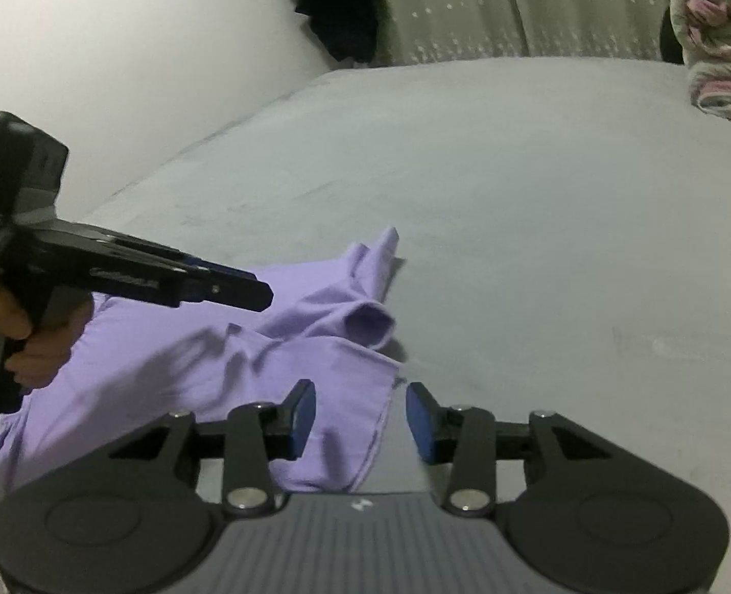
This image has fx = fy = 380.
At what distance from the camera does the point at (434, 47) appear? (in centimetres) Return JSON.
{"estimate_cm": 195}

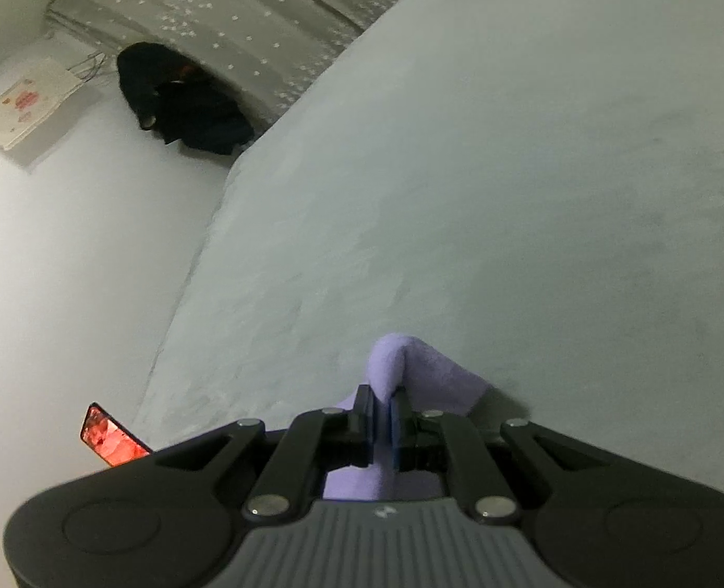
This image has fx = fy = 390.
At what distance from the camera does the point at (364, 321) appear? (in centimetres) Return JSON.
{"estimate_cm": 33}

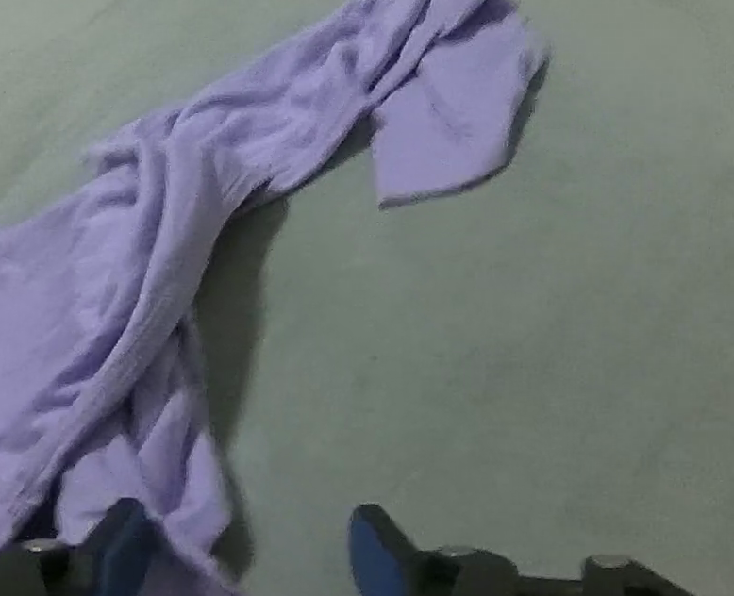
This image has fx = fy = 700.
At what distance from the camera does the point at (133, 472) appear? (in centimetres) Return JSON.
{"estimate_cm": 18}

